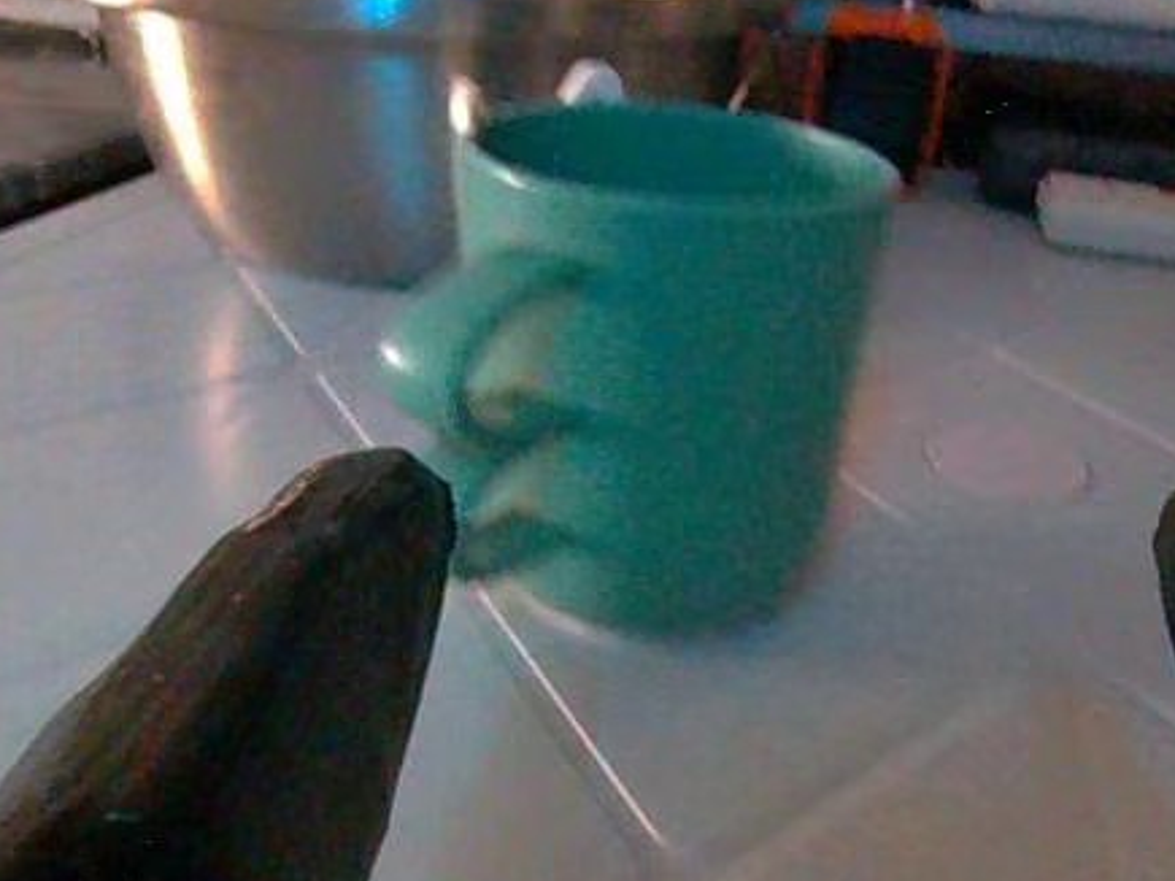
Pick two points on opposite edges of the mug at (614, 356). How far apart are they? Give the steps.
True span ≈ 7.9 cm
Opposite edges: (401, 311), (847, 406)
Span in pixels = √((847 − 401)² + (406 − 311)²) = 456 px
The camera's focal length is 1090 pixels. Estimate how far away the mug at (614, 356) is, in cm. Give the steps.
Depth = focal length × true span / span in pixels = 1090 × 7.9 / 456 = 18.9 cm
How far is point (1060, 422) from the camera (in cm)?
32.8
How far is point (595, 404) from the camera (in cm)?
18.0
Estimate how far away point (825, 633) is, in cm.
22.3
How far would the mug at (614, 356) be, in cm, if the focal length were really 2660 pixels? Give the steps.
Depth = focal length × true span / span in pixels = 2660 × 7.9 / 456 = 46.1 cm
